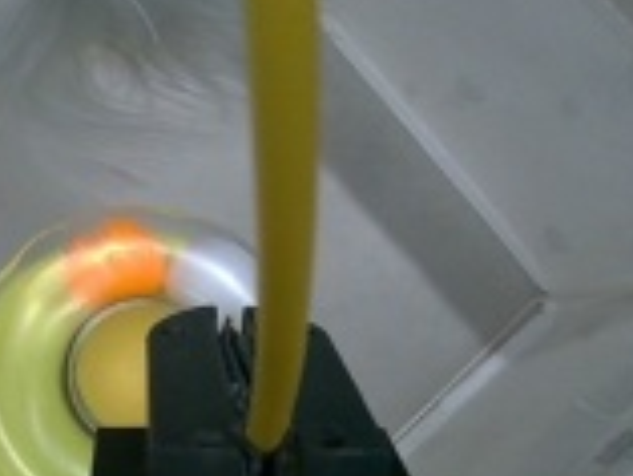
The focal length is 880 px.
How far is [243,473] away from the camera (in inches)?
3.24

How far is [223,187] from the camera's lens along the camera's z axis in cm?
48.7

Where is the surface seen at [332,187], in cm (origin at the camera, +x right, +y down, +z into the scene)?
(0.7, -2.7, 50.4)

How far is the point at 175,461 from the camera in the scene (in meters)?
0.081

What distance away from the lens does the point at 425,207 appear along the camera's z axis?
51.6 cm

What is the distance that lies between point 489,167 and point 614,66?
4.46 inches

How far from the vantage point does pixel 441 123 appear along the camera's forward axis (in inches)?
20.20

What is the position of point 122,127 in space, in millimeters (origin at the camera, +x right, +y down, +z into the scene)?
(-106, -61, 477)

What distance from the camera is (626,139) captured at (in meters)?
0.419

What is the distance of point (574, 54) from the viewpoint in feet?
1.357

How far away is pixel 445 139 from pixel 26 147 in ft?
0.765

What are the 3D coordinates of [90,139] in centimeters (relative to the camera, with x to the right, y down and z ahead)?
(-12.3, -5.4, 47.1)

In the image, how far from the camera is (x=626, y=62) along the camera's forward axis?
0.394 meters

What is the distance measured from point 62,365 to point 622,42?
11.78 inches

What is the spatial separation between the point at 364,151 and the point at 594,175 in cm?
12.3

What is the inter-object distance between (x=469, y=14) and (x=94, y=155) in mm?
200

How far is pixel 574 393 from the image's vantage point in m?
0.401

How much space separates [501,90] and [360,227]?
0.101 meters
